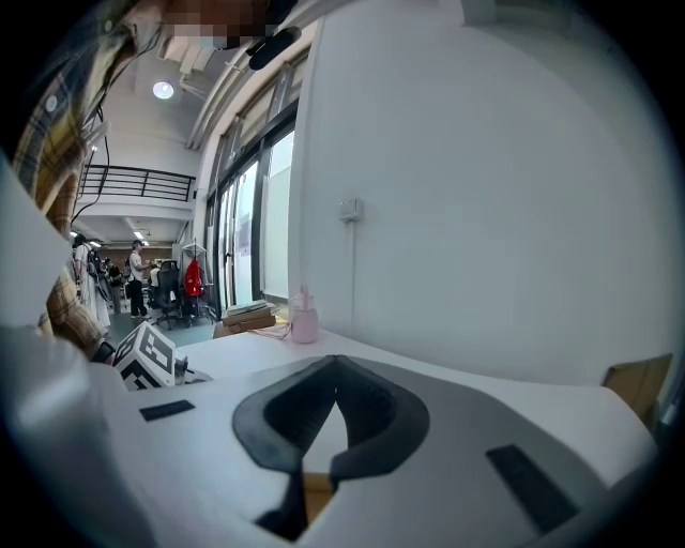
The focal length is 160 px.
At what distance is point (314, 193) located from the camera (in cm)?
74.4

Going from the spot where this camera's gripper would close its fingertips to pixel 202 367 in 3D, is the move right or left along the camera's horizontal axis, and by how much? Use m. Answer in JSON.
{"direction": "left", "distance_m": 0.378}

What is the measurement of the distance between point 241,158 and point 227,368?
8.607 ft

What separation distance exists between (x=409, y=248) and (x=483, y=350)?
0.406 metres

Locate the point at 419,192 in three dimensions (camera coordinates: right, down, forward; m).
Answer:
(0.264, -0.275, 0.478)

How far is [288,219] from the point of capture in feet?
2.671

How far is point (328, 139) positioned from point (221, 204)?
2.793 metres

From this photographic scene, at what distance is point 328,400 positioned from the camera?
0.092m

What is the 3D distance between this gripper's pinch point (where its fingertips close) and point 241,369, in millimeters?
420

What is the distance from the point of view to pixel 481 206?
1.221ft

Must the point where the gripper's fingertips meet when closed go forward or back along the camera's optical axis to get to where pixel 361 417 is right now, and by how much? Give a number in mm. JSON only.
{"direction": "back", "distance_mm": 29}

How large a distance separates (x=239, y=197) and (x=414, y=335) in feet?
8.521

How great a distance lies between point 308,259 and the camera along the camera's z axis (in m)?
0.773

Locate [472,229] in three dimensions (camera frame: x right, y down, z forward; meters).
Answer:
(0.393, -0.132, 0.394)

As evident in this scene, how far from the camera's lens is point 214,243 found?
7.926 feet

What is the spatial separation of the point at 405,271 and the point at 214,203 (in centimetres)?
360.1

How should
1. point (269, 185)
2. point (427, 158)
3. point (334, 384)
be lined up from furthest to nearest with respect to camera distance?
point (269, 185) > point (427, 158) > point (334, 384)

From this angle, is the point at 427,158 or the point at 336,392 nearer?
the point at 336,392

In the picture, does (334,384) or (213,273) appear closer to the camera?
(334,384)

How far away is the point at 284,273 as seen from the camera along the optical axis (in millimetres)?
1409

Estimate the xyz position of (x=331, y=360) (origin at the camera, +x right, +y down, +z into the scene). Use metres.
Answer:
(-0.006, 0.057, 0.099)

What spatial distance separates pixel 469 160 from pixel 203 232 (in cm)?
437.5

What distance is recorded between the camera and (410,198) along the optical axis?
497mm

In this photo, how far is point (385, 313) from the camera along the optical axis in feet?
1.845

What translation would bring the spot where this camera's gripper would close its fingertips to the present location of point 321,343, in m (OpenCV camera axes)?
(-0.061, 0.198, 0.450)

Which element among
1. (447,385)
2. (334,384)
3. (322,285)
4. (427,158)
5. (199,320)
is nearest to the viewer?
(334,384)

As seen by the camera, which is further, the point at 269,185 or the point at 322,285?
the point at 269,185
